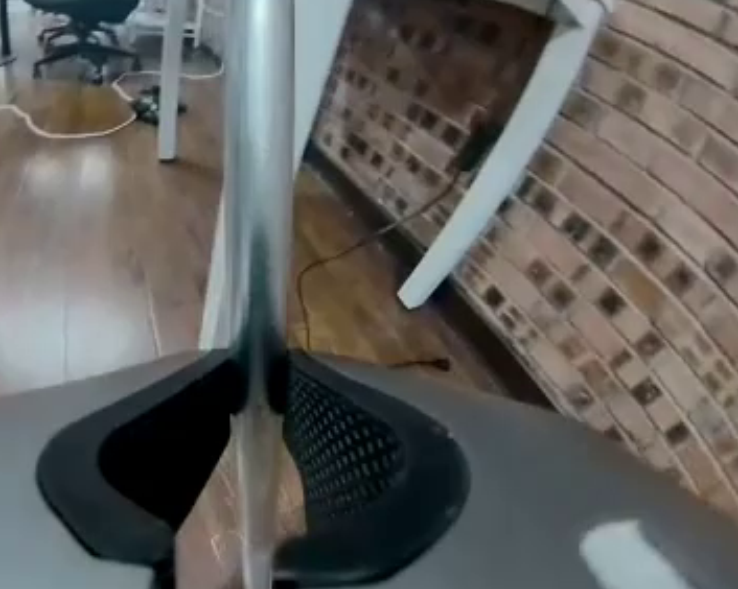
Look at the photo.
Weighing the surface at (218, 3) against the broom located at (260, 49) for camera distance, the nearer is the broom located at (260, 49).
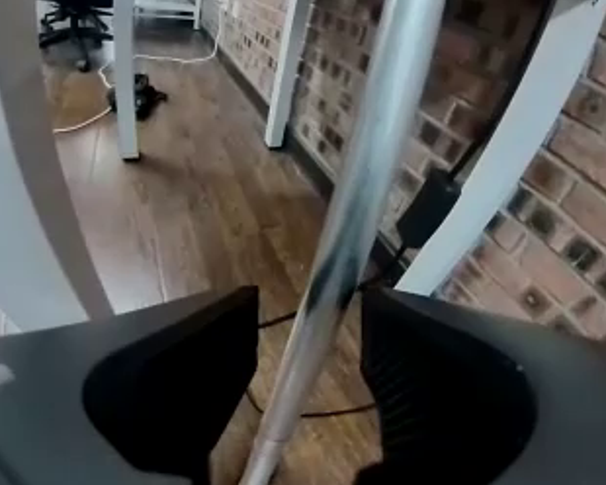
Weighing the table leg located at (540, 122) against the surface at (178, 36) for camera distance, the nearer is the table leg located at (540, 122).
